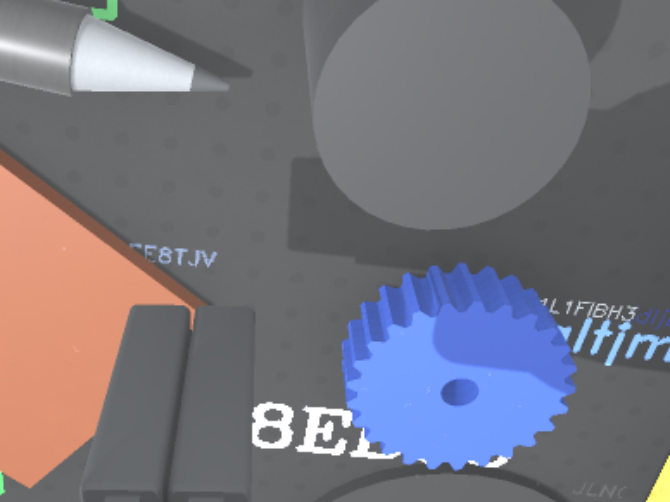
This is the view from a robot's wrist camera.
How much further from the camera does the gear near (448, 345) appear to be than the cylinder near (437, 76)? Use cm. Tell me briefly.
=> Roughly 8.1 cm farther from the camera.
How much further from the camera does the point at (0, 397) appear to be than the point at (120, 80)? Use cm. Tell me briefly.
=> Roughly 5.5 cm farther from the camera.
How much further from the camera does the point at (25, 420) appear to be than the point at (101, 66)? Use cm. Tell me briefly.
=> Roughly 6.3 cm farther from the camera.
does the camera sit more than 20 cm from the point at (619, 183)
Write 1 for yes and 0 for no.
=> 0
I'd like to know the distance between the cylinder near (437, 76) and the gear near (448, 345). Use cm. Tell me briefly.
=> Approximately 9.3 cm.
